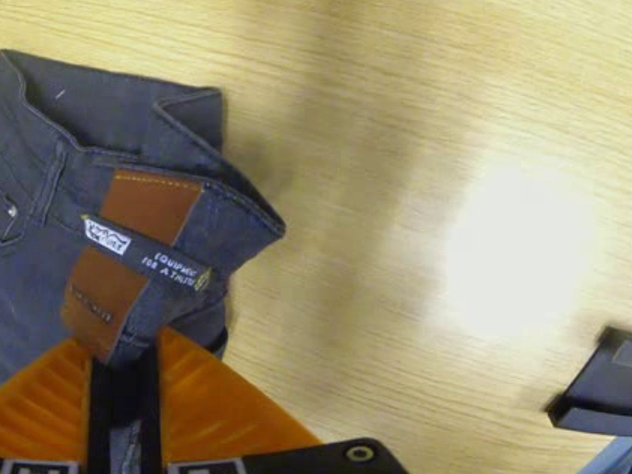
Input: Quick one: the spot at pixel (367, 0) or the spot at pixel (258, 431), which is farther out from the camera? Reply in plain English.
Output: the spot at pixel (367, 0)
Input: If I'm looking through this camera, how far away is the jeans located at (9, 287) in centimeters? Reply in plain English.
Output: It's roughly 24 centimetres from the lens.
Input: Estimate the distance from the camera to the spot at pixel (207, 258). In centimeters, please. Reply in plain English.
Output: About 12 centimetres from the camera.
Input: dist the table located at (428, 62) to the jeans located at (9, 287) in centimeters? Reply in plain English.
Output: It's about 27 centimetres.
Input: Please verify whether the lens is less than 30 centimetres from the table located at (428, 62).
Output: Yep.
